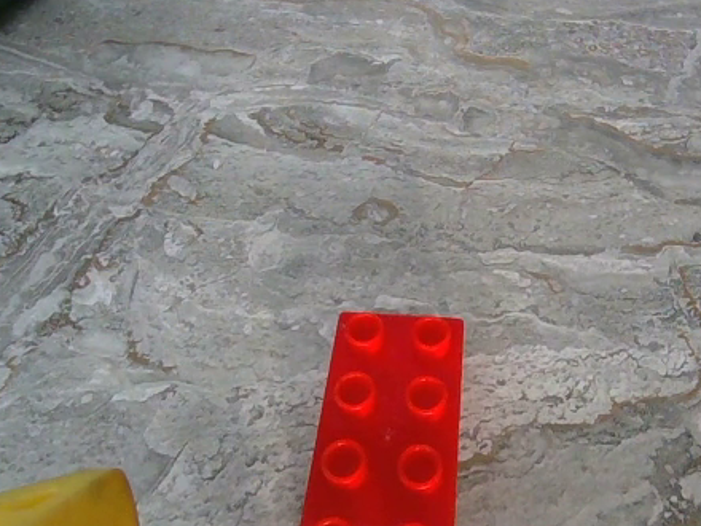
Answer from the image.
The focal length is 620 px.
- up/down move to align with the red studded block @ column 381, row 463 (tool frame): 0.022 m down.
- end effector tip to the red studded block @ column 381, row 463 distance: 0.040 m.
